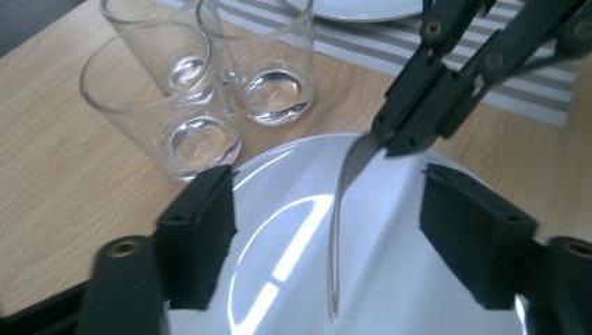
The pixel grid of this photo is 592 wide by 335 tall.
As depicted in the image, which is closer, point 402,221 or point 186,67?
point 402,221

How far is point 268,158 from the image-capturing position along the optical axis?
19.7 cm

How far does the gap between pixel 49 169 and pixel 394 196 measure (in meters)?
0.264

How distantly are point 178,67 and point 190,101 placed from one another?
0.086 m

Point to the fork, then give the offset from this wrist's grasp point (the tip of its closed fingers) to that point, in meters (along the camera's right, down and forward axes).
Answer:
[335,231], offset (0.014, 0.032, 0.074)

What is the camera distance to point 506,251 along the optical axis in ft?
0.230

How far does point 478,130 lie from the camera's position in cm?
22.1

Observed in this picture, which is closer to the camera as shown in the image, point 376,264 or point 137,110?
point 137,110

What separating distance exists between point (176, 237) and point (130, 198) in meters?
0.177

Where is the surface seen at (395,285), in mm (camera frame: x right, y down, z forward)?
(56, 66, 170)

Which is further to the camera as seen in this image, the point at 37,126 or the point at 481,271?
the point at 37,126

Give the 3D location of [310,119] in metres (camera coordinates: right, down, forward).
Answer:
(0.011, -0.038, 0.242)

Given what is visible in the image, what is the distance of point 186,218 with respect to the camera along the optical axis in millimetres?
71

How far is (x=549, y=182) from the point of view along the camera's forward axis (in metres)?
0.196

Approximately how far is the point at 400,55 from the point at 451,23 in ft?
0.555

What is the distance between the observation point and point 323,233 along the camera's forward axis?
0.187 m

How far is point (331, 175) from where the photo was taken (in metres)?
0.200

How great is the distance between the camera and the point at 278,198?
0.644 ft
